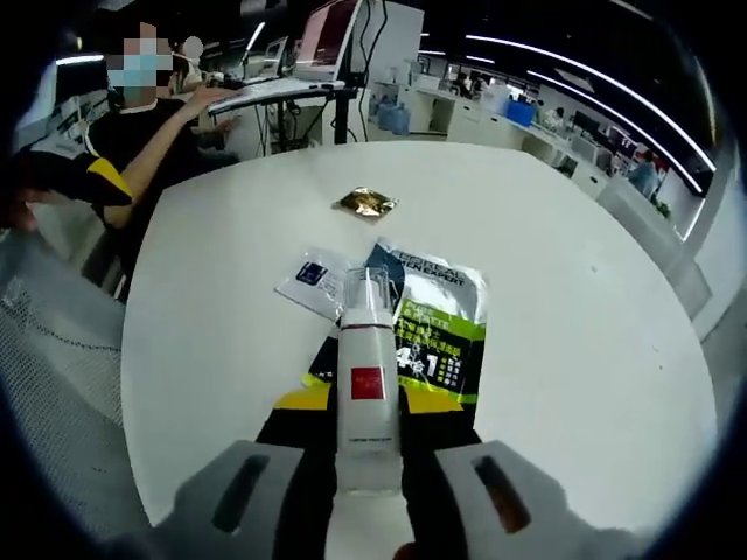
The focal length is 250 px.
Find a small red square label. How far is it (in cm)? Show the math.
Position in the image: (368, 375)
Opposite edges: (351, 383), (382, 383)
Apparent size = 382 - 351 = 31 px
True size ~ 1.3 cm
Depth = focal length * true size / apparent size = 250 * 1.3 / 31 = 10.5 cm
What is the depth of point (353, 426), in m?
0.089
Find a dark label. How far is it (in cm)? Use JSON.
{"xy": [309, 278], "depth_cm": 20.7}
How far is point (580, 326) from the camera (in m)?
0.197
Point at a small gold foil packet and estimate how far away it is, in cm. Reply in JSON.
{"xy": [368, 202], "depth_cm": 30.0}
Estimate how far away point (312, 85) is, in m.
0.340
